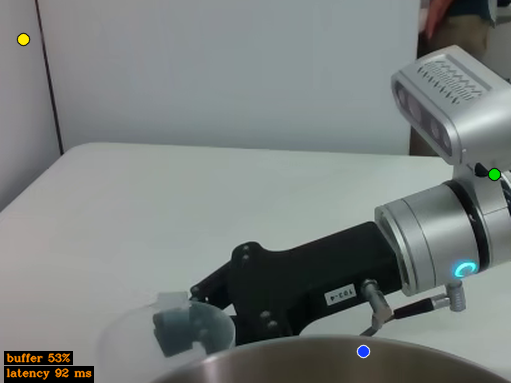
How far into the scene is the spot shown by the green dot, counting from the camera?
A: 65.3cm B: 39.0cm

B

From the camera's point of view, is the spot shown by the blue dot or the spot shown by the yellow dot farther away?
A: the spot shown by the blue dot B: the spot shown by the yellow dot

B

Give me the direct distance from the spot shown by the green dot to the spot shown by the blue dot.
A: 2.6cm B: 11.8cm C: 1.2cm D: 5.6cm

B

